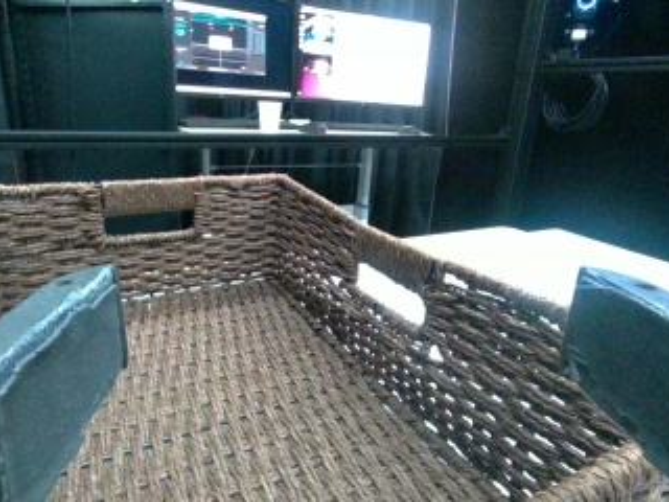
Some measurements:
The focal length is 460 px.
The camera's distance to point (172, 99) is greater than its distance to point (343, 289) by 0.90 m.
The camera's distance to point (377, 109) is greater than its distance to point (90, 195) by 1.46 m.
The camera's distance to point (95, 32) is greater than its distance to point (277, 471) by 0.97 m.
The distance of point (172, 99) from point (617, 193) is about 1.23 m.
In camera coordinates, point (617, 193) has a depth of 1.21 m.
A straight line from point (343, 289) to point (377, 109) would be 1.58 m long.
